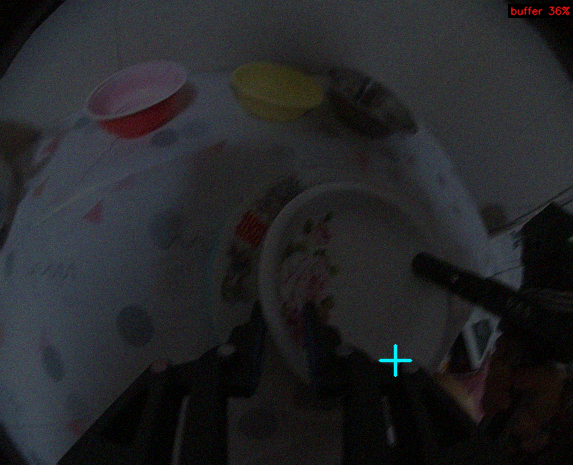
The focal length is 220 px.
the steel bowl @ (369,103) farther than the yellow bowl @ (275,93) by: 0.06 m
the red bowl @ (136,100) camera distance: 0.17 m
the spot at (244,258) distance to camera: 0.13 m
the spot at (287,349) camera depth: 0.10 m
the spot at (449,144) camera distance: 0.61 m
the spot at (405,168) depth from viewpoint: 0.28 m
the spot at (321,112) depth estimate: 0.26 m
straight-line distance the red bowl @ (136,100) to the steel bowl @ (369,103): 0.35 m
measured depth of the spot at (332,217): 0.15 m
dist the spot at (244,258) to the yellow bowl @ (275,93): 0.24 m
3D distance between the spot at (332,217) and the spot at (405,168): 0.22 m
